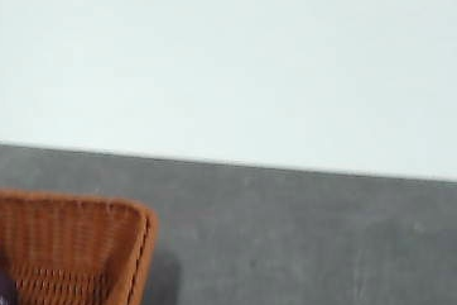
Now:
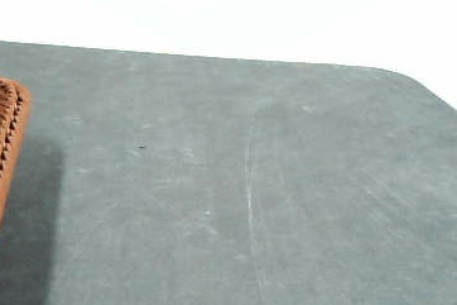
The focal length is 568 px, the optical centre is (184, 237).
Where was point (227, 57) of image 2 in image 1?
[338, 172]
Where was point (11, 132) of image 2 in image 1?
[141, 253]
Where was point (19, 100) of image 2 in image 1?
[148, 224]
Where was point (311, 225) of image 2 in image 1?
out of view
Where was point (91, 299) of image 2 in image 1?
out of view
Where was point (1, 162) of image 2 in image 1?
[132, 288]
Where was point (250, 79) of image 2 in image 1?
[360, 194]
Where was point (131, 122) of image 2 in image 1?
[244, 237]
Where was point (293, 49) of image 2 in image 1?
[405, 166]
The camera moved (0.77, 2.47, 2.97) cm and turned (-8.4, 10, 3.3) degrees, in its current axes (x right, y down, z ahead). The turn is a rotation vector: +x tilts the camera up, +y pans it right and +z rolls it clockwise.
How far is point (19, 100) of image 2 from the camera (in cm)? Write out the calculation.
In image 1: (148, 224)
Lens distortion: small
With the camera's turn undone = (148, 224) rotated by (8.4, -10, -3.3) degrees = (42, 143)
Parallax in y = 143 - 100 = 43 px
Pixels from centre = 143 - 237 = -94 px
Depth = (focal length · move down - pixels from centre · move ahead) / parallax = (568 · 2.47 - (-94) · 2.97) / 43 = (1402.96 - (-279.18)) / 43 = 1682.14 / 43 = 39.1 cm
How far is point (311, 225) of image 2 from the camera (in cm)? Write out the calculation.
In image 1: out of view, so can't triangulate
Depth by eye ≈ 42.2 cm
